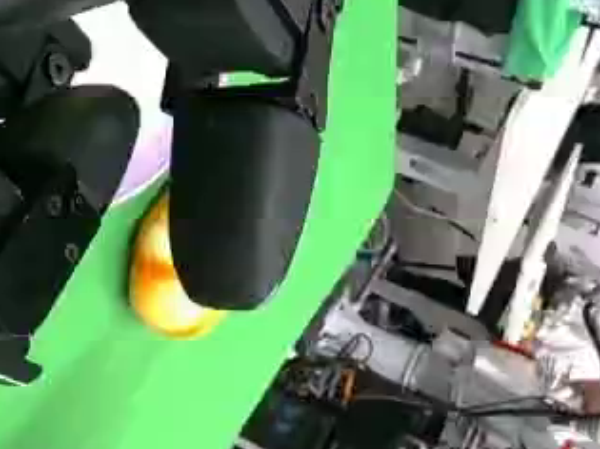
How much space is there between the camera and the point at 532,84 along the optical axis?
45.45 inches

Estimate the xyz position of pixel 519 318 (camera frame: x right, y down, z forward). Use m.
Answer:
(0.762, 0.327, 2.752)

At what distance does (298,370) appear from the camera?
117.58 inches

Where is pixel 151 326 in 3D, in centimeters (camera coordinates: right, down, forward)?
(-9.6, 6.5, 48.3)

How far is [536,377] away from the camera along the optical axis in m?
2.72

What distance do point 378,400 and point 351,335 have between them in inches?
11.08

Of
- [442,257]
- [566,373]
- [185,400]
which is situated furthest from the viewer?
[442,257]

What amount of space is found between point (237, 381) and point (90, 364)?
0.775ft

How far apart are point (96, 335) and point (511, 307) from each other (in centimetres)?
249.8

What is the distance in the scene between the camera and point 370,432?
278.7 centimetres

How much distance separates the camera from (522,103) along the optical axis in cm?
133.8

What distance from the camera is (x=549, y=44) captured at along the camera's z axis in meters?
1.06

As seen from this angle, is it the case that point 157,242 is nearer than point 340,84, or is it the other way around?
point 157,242

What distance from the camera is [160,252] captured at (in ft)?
1.41

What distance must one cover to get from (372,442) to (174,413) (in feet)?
7.61

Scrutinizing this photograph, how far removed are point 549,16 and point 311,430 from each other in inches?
81.61

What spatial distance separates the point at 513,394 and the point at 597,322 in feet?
1.27

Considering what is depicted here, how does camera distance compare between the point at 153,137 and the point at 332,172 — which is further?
the point at 332,172

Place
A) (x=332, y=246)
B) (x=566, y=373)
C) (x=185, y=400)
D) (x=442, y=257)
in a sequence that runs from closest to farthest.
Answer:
(x=185, y=400), (x=332, y=246), (x=566, y=373), (x=442, y=257)

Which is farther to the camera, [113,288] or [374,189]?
[374,189]

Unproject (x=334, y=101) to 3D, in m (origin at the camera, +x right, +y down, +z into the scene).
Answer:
(0.028, -0.105, 0.635)

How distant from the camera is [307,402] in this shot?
2873mm

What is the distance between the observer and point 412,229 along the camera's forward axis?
3691mm
